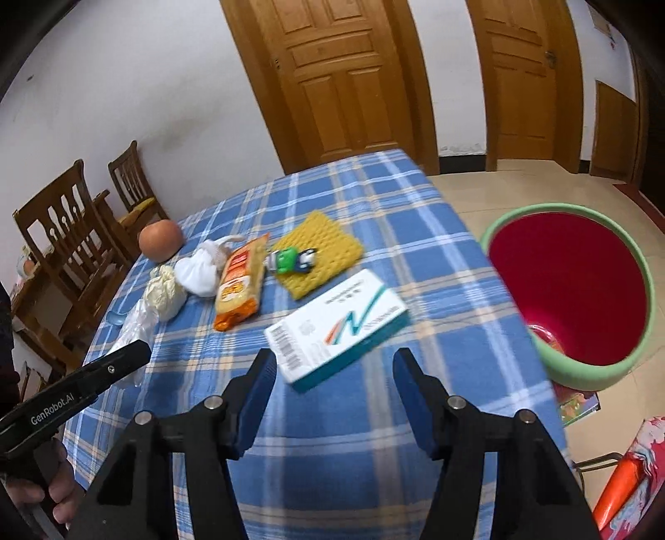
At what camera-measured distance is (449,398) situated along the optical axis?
7.5 cm

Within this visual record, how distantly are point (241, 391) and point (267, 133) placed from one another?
1584 mm

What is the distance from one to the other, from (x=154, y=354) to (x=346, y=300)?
0.692 feet

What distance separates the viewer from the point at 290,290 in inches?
8.21

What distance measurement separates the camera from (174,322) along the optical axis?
23.8 cm

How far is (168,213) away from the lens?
1642 millimetres

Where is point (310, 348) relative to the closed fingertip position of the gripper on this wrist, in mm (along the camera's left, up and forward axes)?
(16, 0, 25)

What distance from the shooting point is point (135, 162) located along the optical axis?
120.7 cm

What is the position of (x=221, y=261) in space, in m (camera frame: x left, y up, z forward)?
(0.113, 0.028, 0.239)

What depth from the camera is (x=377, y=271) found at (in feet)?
0.689

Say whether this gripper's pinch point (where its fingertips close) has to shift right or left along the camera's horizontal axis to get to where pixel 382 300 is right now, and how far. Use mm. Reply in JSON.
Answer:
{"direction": "right", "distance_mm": 30}

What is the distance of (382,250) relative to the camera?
0.225 meters

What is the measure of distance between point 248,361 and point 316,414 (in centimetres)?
7.1

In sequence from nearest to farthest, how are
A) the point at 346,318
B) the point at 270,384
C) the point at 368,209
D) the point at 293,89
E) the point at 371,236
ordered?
the point at 270,384, the point at 346,318, the point at 371,236, the point at 368,209, the point at 293,89

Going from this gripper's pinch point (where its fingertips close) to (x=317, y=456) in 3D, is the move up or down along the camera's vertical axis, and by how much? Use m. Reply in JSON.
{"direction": "down", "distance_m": 0.060}

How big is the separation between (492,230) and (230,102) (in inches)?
61.28

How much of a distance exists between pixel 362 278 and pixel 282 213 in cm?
19.5

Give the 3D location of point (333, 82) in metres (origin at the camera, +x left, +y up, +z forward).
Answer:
(0.003, 1.294, 1.214)

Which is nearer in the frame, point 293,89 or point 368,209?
point 368,209

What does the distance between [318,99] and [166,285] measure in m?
1.626

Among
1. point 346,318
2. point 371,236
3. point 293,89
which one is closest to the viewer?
point 346,318

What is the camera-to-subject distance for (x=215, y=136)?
126.6 cm

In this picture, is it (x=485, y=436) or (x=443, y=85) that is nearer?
(x=485, y=436)

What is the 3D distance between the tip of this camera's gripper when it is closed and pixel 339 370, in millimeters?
34

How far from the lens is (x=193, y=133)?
122.3cm

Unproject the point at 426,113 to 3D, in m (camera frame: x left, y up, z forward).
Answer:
(-0.534, 1.012, 1.145)

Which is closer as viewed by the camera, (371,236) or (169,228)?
(371,236)
